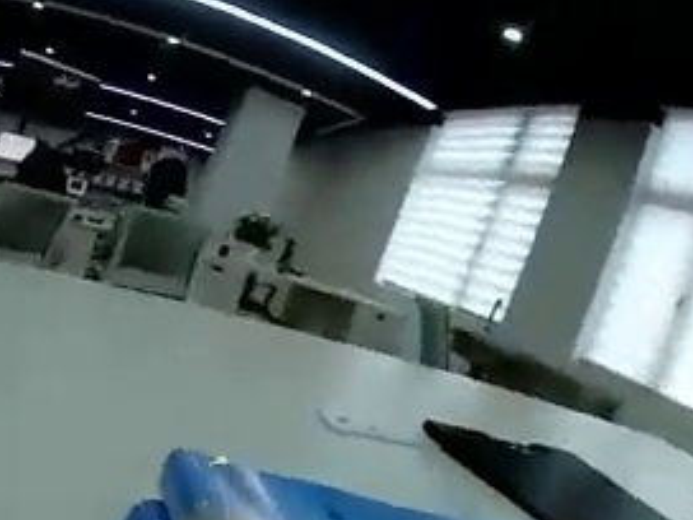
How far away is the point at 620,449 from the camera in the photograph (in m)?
1.10

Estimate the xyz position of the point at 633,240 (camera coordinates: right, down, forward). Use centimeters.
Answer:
(166.7, -20.2, 289.4)

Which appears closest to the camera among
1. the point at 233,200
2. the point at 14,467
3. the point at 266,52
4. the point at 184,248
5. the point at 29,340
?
the point at 14,467

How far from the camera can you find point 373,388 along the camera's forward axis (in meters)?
0.81

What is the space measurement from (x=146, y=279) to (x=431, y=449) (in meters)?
2.31

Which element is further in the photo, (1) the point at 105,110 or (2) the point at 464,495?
(1) the point at 105,110

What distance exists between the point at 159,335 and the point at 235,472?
53.5 centimetres

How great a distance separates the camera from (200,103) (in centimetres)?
658.0

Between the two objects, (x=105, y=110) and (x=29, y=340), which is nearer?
(x=29, y=340)

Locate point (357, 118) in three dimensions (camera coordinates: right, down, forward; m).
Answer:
(0.115, -1.761, 6.513)

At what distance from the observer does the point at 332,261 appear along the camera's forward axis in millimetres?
6183

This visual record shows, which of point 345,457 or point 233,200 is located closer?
point 345,457

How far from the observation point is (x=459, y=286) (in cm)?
418.7

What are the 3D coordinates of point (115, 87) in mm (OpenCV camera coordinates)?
(-2825, -2316, 6124)

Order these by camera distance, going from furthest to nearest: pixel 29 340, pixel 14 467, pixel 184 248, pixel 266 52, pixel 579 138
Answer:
pixel 266 52, pixel 579 138, pixel 184 248, pixel 29 340, pixel 14 467

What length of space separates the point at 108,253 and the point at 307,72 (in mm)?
3775

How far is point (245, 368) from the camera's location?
2.186ft

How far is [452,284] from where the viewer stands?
14.063 ft

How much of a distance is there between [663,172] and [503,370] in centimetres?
160.3

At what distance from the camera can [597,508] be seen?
53.0cm

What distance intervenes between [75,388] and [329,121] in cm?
668.6

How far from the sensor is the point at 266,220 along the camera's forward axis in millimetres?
4063

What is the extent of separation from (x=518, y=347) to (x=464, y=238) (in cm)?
120.2
